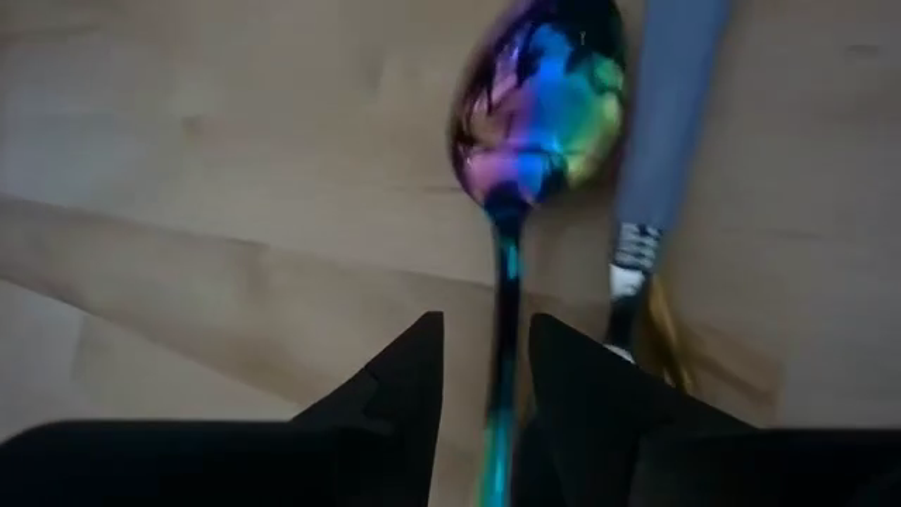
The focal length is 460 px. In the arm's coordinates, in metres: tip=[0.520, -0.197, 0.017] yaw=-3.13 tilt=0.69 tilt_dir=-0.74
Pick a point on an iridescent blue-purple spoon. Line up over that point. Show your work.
Iridescent blue-purple spoon: at (538, 99)
Where the gripper would land: (507, 335)
Offset right in the image ~ 0.014 m
Offset up in the image ~ 0.055 m
Image right, in the arm's axes = (cos(yaw), sin(yaw)) = (cos(-3.13), sin(-3.13)) = (-1.000, -0.012)
Image up, in the arm's axes = (-sin(yaw), cos(yaw)) = (0.012, -1.000)
Move = offset right * image right + offset up * image up = 0.014 * (-1.000, -0.012) + 0.055 * (0.012, -1.000) = (-0.013, -0.055) m
New position = tip + move = (0.520, -0.197) + (-0.013, -0.055) = (0.507, -0.252) m
Distance to move = sqrt((-0.013)**2 + (-0.055)**2) = 0.057 m
Already lined up (within 0.02 m)? 0.057 >= 0.02, so no
